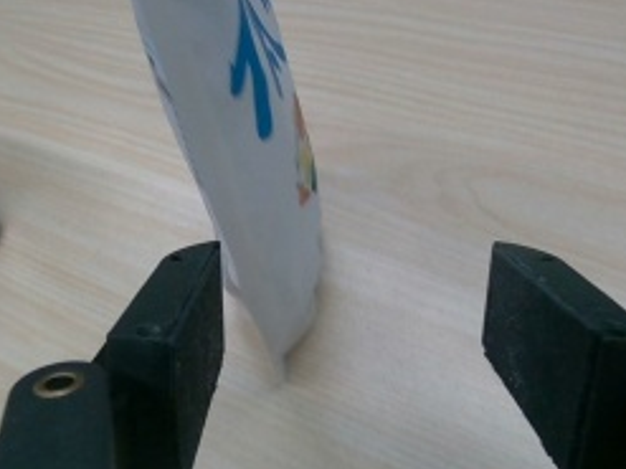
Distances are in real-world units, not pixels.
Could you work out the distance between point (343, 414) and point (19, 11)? about 349 millimeters
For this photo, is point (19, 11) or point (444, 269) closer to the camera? point (444, 269)
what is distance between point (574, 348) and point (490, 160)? about 178 millimeters
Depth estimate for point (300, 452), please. about 170 millimeters
